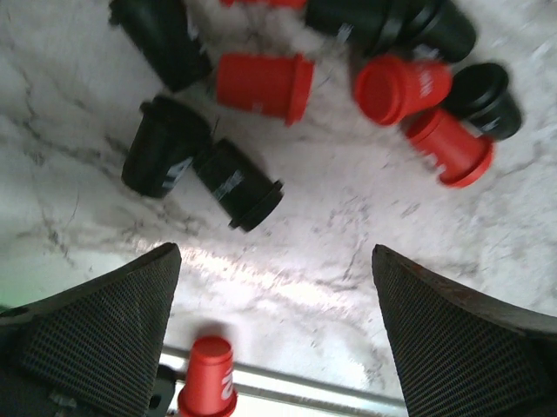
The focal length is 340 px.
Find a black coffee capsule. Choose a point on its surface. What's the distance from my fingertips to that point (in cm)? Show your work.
Where the fingertips would meet: pixel (263, 250), depth ≈ 15.0 cm
Black coffee capsule: pixel (248, 195), depth ≈ 16.5 cm
Forward = object depth - fingertip depth = 16.5 - 15.0 = 1.5 cm
Right of the fingertips ≈ -0.8 cm
Down from the fingertips ≈ -2.5 cm
Straight-line distance = √(forward² + right² + down²) = √(1.5² + (-0.8)² + (-2.5)²) = 3.0 cm
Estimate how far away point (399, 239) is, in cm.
22.8
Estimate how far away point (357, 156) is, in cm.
20.6
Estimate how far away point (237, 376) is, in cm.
22.8
